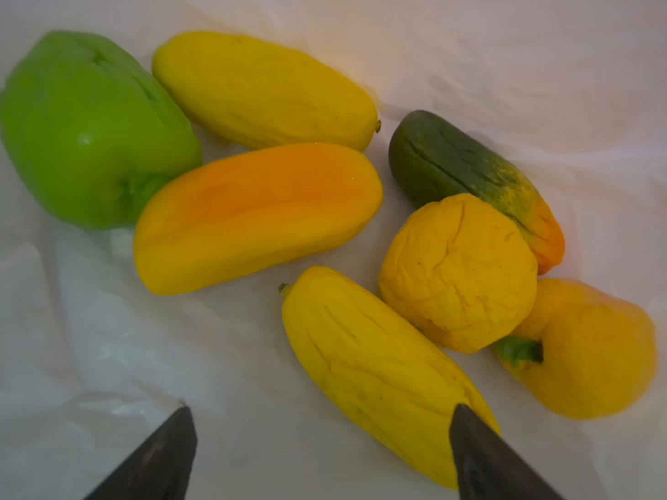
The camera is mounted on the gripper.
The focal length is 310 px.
Work out how far the surface at (291,455) is from the surface at (430,369).
My estimate is 0.076 m.
Tell me whether the surface at (8,127) is closer to the camera than the surface at (31,291). (yes/no)
yes
Checking: how far is the surface at (229,230) from the surface at (285,84)?
About 0.083 m, straight-line.
Is it the case that the surface at (375,219) is closer to the camera than the surface at (285,84)? (yes/no)
no
